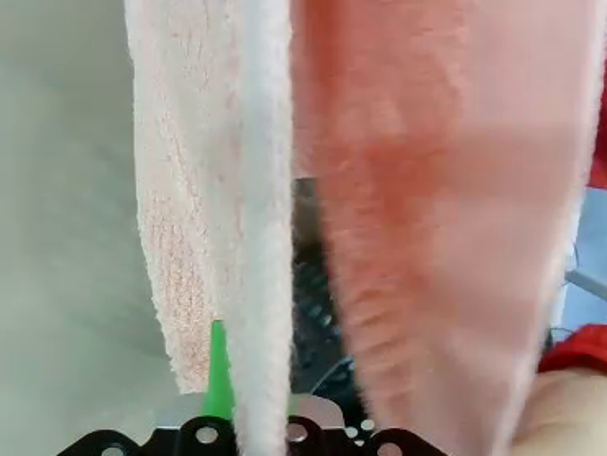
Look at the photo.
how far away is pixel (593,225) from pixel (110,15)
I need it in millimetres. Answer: ~2026mm.
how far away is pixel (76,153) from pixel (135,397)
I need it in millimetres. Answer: ~242mm.
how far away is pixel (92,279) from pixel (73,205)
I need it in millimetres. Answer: ~69mm.
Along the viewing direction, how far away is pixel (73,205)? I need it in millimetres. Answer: ~468mm.
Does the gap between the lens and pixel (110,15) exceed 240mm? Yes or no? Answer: Yes.
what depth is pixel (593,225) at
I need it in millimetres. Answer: ~2038mm.
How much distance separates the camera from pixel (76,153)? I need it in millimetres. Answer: ~458mm.
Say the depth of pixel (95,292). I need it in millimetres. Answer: ~497mm.
